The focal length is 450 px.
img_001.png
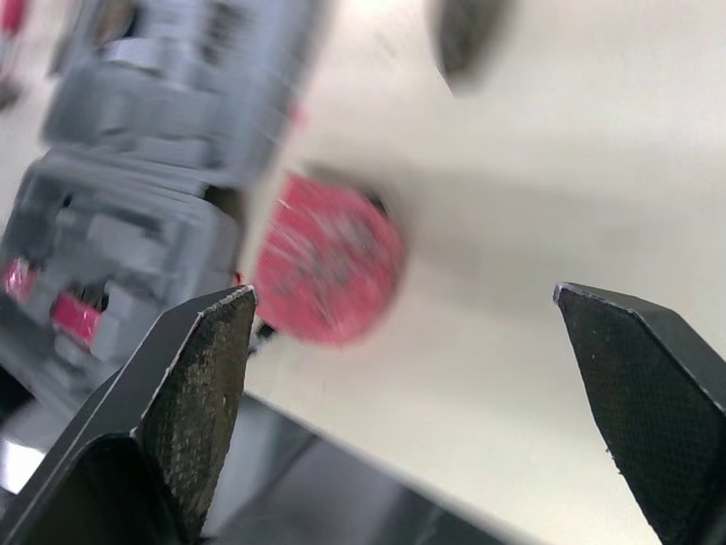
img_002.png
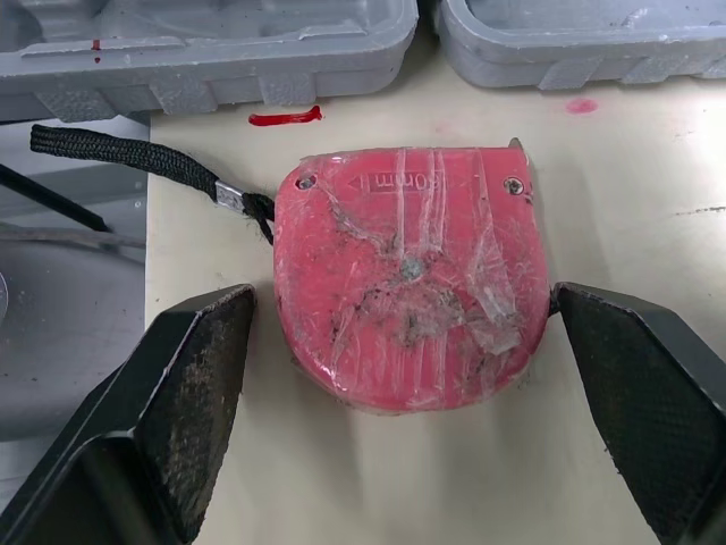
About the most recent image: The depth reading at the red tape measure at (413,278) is 8.9 centimeters.
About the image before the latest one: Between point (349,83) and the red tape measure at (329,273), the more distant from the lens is point (349,83).
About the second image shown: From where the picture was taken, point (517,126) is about 12.6 centimeters away.
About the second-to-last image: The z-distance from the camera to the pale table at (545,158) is 15.2 centimeters.
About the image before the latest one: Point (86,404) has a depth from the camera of 5.9 centimeters.
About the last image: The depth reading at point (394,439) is 9.4 centimeters.
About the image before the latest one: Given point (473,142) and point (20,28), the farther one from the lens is point (20,28).
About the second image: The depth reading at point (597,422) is 8.5 centimeters.
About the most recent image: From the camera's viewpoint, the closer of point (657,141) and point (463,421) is point (463,421).
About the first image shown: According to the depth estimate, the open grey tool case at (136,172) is 25.1 centimeters from the camera.
